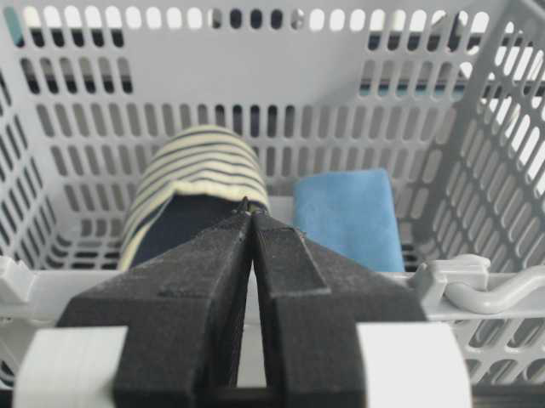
Straight-line distance, the surface at (327, 54) to the surface at (350, 70)? Round it. Spell it out.
Two centimetres.
I want to know how far the surface at (295, 84) is from the camera. Round it. Spell it out.
Forty-three centimetres.
Need depth of the surface at (327, 54) from the camera. Round it. Spell it out.
Forty-one centimetres.
